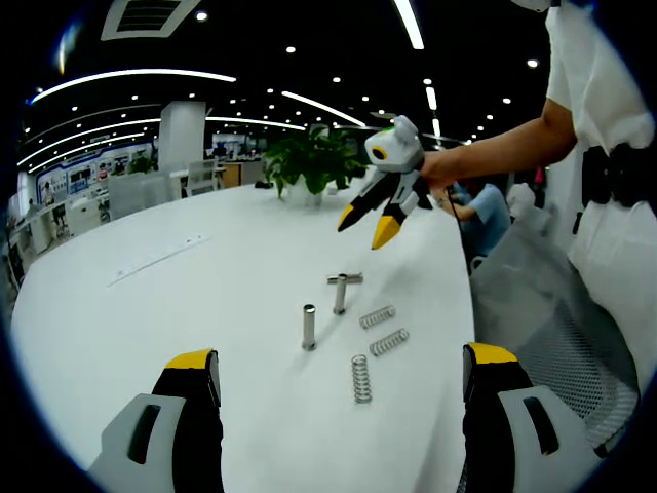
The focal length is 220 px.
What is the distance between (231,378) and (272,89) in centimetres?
590.3

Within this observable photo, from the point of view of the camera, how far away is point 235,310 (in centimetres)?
26.8

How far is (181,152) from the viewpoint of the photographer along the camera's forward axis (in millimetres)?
3989

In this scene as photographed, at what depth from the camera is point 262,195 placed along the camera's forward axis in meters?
0.938

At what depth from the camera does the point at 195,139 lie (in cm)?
422.9

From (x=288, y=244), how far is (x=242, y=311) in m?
0.230

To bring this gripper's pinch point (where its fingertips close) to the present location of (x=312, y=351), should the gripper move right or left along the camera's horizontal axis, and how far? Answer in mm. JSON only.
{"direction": "left", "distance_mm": 31}

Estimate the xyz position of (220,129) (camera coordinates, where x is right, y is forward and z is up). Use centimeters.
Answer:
(-340.5, 497.1, 353.3)

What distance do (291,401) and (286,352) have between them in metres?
0.062

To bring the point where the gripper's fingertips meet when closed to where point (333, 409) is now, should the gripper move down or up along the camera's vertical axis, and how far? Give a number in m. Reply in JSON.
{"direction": "down", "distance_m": 0.087}

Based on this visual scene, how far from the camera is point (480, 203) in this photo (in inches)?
34.26

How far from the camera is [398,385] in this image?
0.187 meters

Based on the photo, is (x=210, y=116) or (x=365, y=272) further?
(x=210, y=116)

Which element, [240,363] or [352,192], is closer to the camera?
[240,363]

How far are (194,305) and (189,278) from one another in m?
0.080

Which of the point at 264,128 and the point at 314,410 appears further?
the point at 264,128

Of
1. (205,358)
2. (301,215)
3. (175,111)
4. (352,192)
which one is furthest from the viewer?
(175,111)

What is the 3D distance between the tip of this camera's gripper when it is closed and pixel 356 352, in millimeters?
128

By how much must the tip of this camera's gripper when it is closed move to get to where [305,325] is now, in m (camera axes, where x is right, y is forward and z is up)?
(-0.035, 0.094, -0.017)

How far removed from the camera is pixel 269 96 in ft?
14.747

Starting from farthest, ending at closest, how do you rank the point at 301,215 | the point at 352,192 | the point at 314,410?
the point at 352,192 > the point at 301,215 > the point at 314,410

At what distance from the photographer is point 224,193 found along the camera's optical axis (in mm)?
973

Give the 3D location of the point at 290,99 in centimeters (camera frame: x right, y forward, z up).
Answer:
(-131.7, 494.7, 427.7)

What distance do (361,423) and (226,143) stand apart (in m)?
6.895

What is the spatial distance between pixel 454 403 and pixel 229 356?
246mm

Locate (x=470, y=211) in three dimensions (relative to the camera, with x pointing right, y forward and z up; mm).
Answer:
(633, 877, 188)

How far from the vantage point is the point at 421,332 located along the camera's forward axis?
0.860ft
